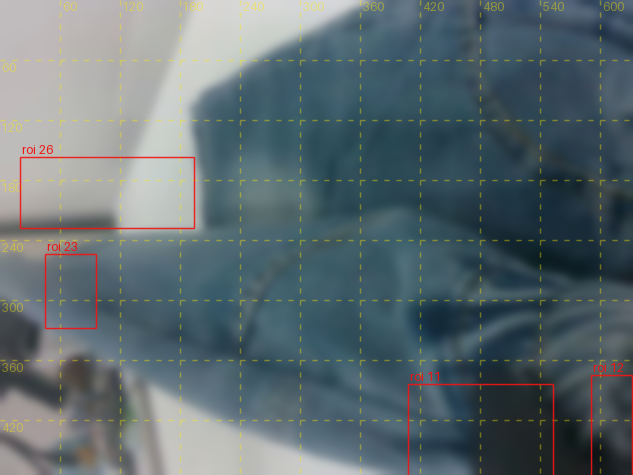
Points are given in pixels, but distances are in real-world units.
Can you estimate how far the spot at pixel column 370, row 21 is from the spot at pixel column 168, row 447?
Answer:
About 750 millimeters.
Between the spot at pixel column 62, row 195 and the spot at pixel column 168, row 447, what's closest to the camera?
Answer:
The spot at pixel column 168, row 447.
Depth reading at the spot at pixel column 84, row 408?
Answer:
About 2831 millimeters.
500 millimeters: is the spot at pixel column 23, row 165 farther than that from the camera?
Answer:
Yep.
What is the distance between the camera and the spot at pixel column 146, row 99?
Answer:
About 809 millimeters.
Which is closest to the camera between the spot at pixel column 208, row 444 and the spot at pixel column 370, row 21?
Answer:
The spot at pixel column 370, row 21.
